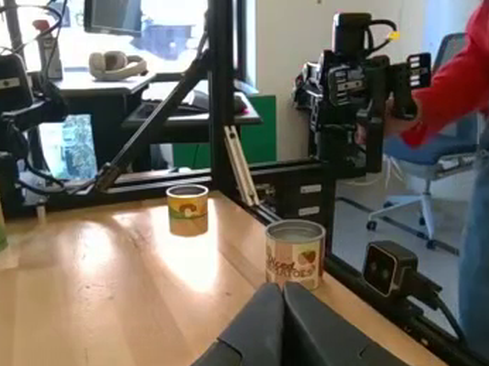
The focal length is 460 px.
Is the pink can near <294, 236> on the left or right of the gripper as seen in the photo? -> right
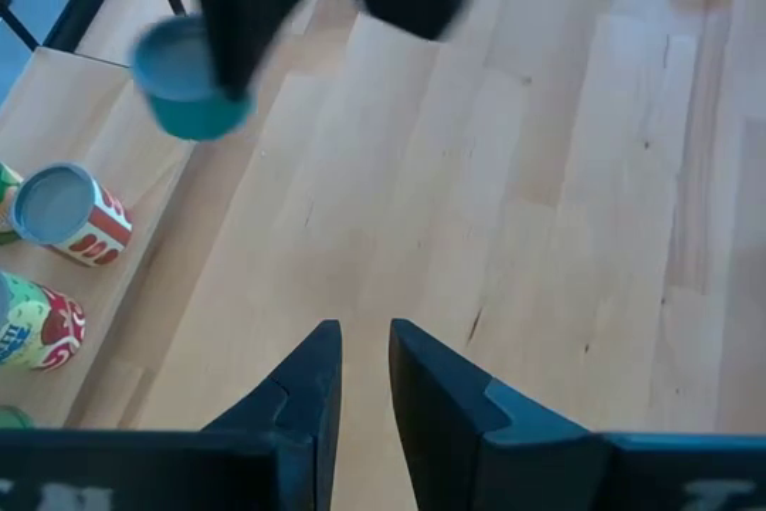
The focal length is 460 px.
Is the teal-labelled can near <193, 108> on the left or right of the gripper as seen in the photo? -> left
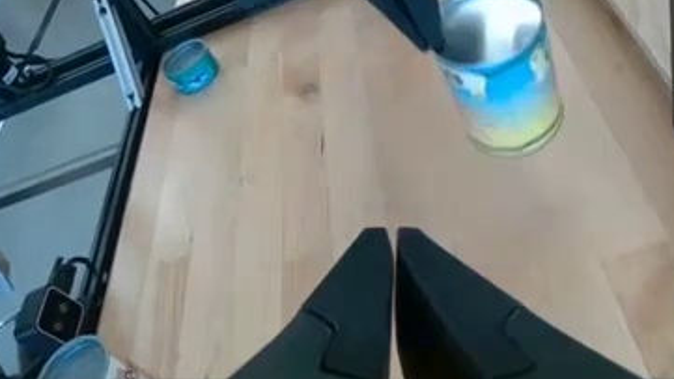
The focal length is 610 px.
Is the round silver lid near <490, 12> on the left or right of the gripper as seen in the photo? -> right
